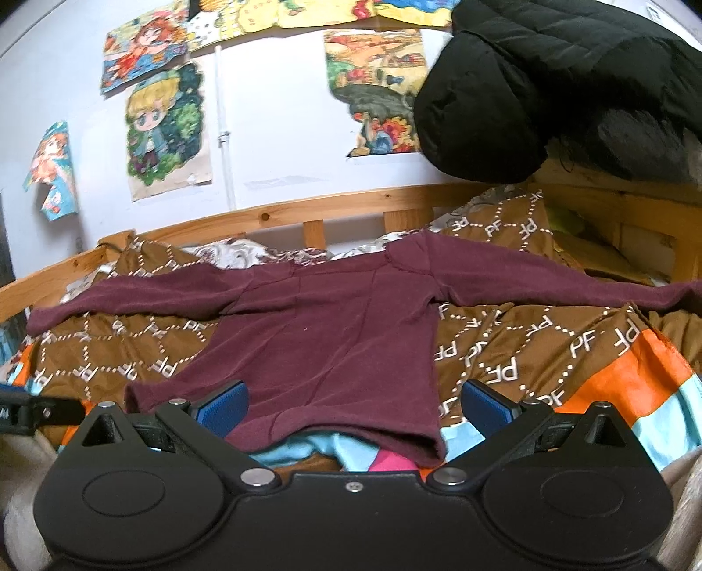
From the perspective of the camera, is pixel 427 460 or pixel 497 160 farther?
pixel 497 160

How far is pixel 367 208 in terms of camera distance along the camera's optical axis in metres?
0.738

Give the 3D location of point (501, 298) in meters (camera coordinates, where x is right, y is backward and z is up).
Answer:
(0.201, -0.419, 0.006)

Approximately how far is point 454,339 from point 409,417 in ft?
0.488

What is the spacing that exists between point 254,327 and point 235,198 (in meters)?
0.433

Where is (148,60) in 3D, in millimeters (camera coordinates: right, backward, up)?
(-581, -591, 683)

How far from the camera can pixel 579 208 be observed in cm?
51.3

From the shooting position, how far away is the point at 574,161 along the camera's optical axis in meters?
0.466

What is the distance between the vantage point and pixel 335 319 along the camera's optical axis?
0.497 meters

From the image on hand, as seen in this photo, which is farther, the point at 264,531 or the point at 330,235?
the point at 330,235

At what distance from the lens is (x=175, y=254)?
23.34 inches

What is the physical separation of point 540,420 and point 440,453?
154 mm

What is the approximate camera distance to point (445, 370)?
0.368 meters

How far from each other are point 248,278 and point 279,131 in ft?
1.284

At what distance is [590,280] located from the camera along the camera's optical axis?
361mm

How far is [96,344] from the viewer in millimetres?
373

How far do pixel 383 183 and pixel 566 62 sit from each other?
54.7cm

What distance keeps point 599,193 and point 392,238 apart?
1.512 ft

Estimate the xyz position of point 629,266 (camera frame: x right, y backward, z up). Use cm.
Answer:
(43.0, -37.9, 5.7)

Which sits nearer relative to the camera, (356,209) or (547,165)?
(547,165)

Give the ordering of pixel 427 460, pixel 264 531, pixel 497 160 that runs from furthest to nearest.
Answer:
pixel 497 160
pixel 427 460
pixel 264 531

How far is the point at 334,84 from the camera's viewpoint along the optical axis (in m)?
0.689

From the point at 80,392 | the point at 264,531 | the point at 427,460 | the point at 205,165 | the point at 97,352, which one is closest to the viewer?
the point at 264,531
